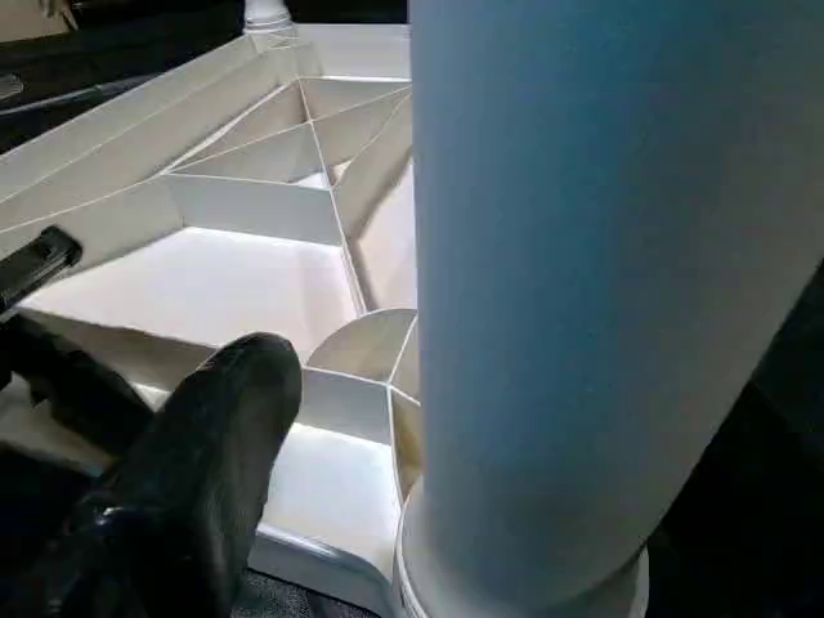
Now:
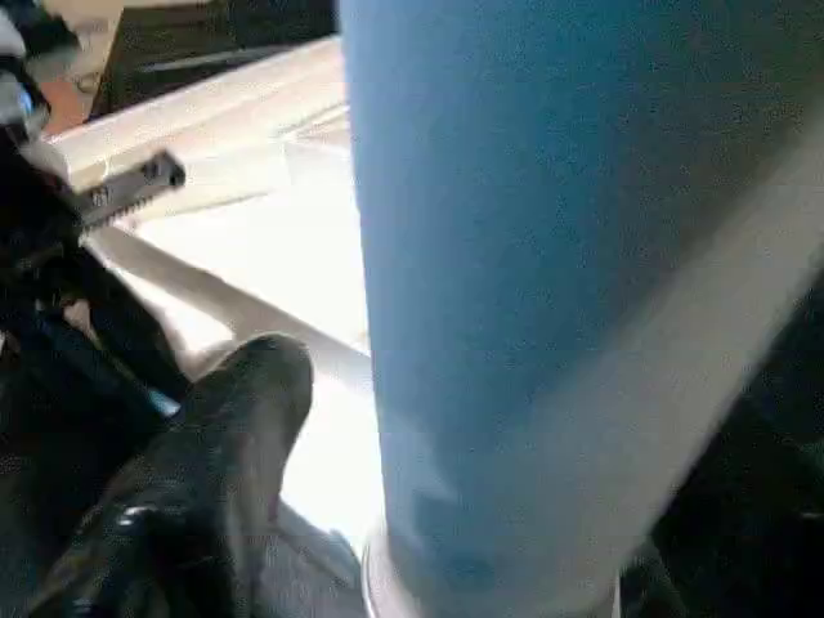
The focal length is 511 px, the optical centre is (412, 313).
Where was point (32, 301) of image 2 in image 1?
out of view
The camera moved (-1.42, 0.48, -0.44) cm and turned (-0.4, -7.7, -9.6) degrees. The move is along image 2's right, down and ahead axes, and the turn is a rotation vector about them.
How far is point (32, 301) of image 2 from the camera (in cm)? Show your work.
Match in image 1: out of view, so can't triangulate
Depth ≈ 18.1 cm
